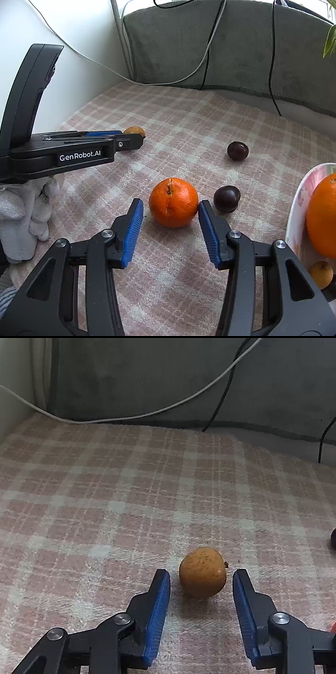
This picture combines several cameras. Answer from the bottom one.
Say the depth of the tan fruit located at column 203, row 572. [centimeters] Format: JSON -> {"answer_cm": 11.5}
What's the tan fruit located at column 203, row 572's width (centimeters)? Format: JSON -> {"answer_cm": 2.6}
